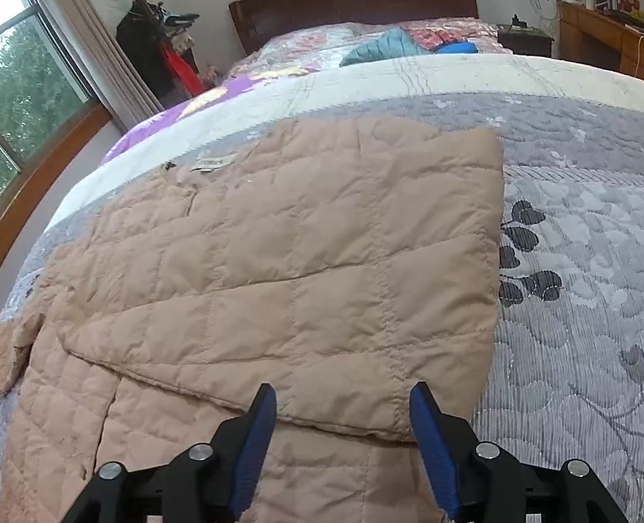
Does the gap between the lens and the spot at x=511, y=115 exceed 110 mm?
A. No B. Yes
=> B. Yes
Let me know the depth of the spot at x=485, y=256.
A. 145 mm B. 252 mm C. 84 mm
=> A. 145 mm
For the log: distance between the spot at x=372, y=412 and the spot at x=353, y=411 in millimetres?
=> 8 mm.
From this vantage point, how far off is the spot at x=372, y=412?
A. 126 mm B. 325 mm C. 203 mm
=> A. 126 mm
In terms of distance from the camera, does the spot at x=353, y=411 exceed the spot at x=333, y=258?
A. Yes B. No
=> B. No
